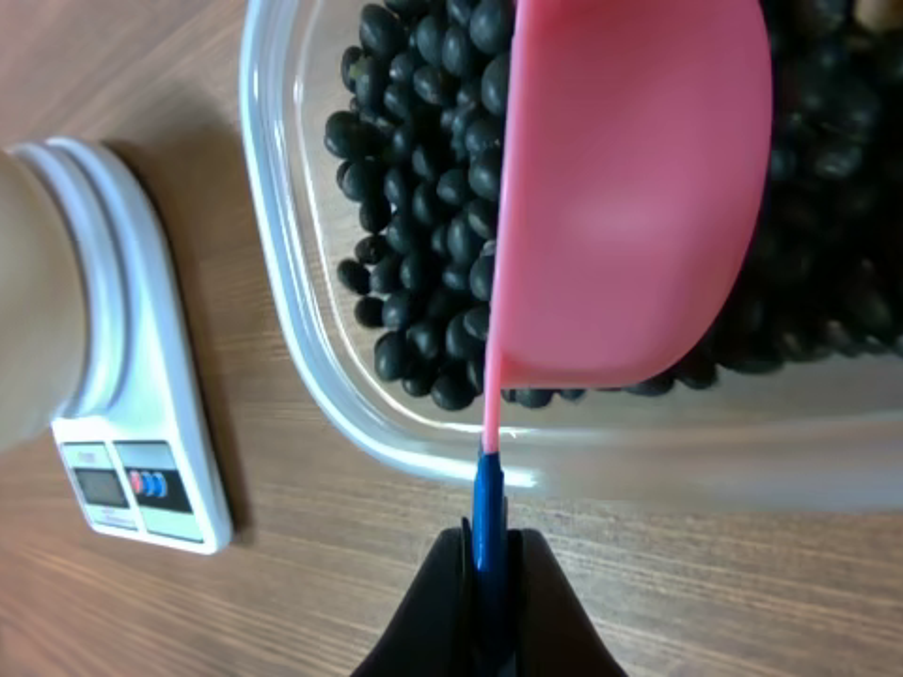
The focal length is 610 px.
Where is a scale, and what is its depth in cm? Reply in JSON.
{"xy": [130, 425], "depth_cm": 30.6}
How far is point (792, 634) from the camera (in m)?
0.16
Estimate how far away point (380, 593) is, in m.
0.25
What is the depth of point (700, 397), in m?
0.16
